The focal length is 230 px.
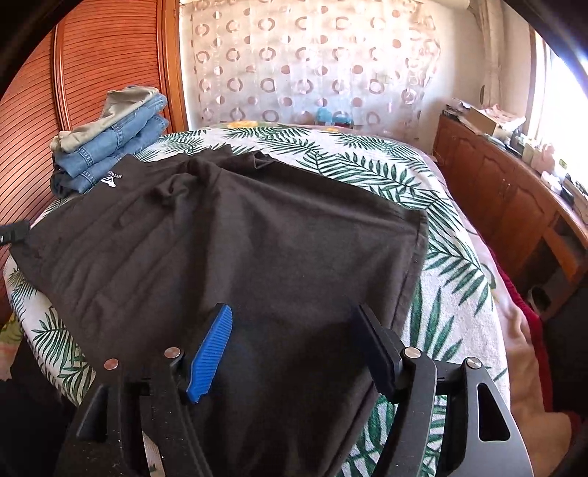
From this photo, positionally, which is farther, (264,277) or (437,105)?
(437,105)

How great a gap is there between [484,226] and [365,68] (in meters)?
1.514

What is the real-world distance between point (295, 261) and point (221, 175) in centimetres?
12.6

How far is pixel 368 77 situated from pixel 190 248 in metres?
2.059

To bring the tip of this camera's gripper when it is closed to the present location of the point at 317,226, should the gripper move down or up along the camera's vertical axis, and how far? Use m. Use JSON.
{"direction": "up", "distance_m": 0.056}

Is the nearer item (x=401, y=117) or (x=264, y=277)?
(x=264, y=277)

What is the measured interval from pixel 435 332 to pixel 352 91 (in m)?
2.063

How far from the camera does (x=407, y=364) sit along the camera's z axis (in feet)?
0.224

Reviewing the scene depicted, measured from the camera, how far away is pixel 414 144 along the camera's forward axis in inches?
67.58

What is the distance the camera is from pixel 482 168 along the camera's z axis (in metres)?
1.029

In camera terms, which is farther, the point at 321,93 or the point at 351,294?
the point at 321,93

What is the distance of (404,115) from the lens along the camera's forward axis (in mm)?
1565

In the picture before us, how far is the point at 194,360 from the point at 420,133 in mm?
2253

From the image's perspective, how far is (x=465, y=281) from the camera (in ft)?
0.463

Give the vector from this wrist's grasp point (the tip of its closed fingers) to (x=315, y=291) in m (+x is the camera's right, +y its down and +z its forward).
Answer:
(0.013, -0.013, 0.006)

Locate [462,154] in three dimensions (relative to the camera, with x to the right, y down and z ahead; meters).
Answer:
(1.256, -0.724, 1.250)

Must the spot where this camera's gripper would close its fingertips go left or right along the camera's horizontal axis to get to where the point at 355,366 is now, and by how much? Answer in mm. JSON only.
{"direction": "right", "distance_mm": 30}

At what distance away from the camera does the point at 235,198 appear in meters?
0.186

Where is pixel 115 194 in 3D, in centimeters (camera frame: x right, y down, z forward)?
(-22.1, -7.2, 21.8)

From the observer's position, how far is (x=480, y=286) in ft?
0.452

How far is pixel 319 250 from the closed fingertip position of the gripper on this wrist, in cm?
5.0

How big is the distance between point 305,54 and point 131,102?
1.780 metres

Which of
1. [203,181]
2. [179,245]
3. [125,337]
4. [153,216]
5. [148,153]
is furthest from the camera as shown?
[148,153]

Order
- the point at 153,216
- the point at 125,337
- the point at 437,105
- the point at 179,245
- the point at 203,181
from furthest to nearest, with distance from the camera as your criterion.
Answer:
the point at 437,105, the point at 203,181, the point at 153,216, the point at 179,245, the point at 125,337

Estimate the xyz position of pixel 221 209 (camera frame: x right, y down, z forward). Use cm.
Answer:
(-5.7, -3.4, 17.6)

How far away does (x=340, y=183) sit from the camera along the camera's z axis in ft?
0.676

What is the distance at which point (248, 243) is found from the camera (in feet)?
0.514
